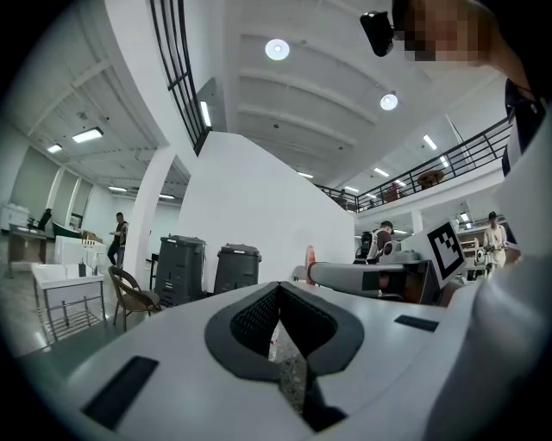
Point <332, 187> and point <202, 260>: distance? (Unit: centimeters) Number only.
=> 722.9
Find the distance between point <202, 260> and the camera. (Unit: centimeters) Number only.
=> 168.0
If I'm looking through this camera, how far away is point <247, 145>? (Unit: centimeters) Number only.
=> 273.9
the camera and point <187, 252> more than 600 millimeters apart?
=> yes
